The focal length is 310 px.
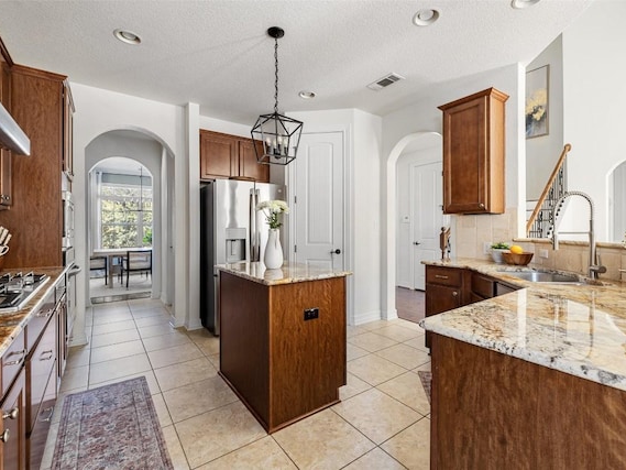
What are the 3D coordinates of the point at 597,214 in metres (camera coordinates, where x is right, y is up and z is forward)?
(3.88, 0.28, 4.21)

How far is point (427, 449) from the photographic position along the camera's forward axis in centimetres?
174

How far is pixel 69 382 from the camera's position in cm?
255

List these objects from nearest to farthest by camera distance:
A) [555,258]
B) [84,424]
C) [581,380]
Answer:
[581,380] < [84,424] < [555,258]

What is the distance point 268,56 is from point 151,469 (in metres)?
3.05

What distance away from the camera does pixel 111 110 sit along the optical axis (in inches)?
139

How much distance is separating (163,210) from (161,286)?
51.5 inches

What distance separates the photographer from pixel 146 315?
4484 mm

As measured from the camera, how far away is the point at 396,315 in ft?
14.2

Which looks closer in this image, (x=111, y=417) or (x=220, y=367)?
(x=111, y=417)

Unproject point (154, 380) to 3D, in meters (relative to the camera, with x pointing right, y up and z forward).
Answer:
(-1.29, -1.18, 2.59)

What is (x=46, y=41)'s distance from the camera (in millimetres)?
2555

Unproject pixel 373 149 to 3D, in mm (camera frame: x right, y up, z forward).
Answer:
(821, 1160, 4239)

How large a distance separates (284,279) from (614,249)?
205cm

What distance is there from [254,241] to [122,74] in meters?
2.15

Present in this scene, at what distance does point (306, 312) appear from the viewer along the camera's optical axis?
81.3 inches

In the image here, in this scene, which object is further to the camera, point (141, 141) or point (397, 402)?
point (141, 141)

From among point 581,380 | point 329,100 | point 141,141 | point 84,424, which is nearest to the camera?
point 581,380

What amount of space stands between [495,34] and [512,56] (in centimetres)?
47

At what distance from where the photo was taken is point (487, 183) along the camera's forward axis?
114 inches

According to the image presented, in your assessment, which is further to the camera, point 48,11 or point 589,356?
point 48,11

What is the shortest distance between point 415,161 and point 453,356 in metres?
5.68

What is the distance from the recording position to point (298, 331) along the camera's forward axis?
2035 mm
